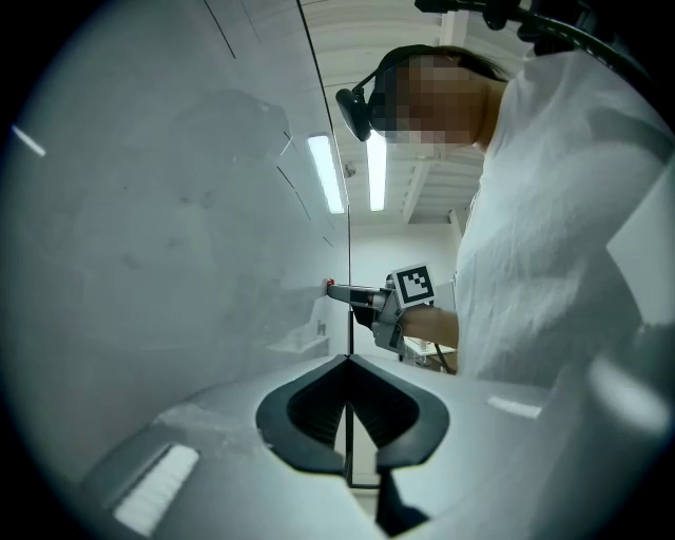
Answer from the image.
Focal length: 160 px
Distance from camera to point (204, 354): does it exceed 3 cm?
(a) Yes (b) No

a

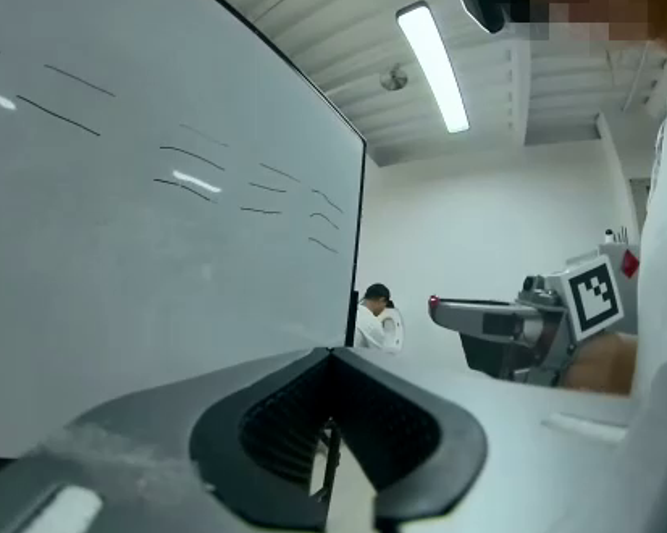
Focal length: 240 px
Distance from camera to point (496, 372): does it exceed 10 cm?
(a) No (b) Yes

b

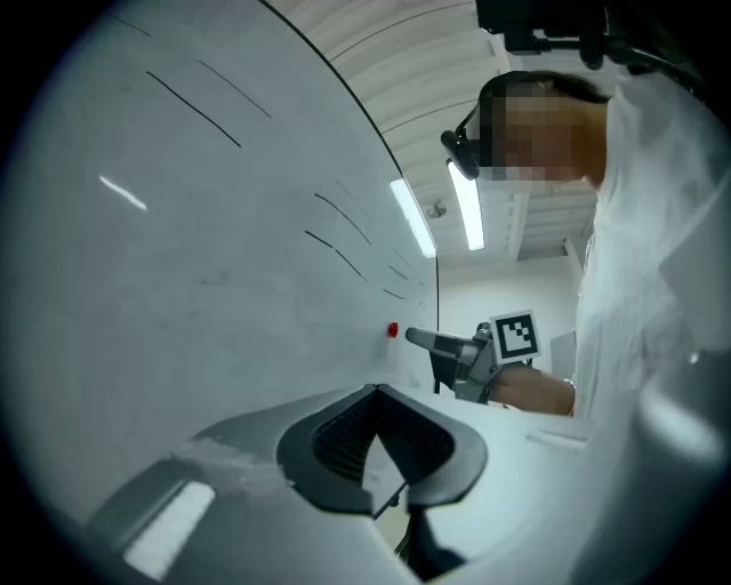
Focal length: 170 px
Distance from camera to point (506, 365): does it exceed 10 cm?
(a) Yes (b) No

a

